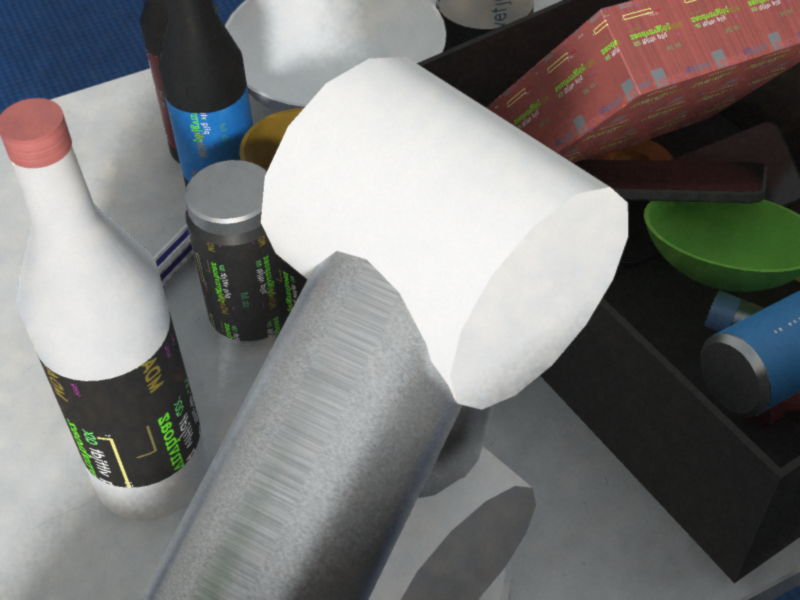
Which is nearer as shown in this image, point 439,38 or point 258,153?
point 258,153

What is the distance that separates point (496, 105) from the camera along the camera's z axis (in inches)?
31.88

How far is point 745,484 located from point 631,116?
259 mm

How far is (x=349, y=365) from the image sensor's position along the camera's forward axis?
0.439 metres

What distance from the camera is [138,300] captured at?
0.595 metres

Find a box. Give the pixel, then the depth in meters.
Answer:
(650,71), 0.697 meters

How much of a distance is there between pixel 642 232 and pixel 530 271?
432mm

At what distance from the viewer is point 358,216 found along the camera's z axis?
1.488ft

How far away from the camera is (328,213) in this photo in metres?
0.462

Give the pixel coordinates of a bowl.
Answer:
(728, 242)

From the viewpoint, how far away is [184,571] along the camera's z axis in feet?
1.417

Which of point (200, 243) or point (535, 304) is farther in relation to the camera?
point (200, 243)

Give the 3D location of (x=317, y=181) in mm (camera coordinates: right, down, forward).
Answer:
(-34, -49, 466)

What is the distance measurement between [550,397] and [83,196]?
1.195ft

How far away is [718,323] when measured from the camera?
0.747 metres

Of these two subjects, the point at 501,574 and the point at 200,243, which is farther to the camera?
the point at 200,243

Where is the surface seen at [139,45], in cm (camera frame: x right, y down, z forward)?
(-48.6, -47.5, 212.1)

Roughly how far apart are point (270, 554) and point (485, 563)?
0.206 m

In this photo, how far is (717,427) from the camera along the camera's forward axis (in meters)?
0.628
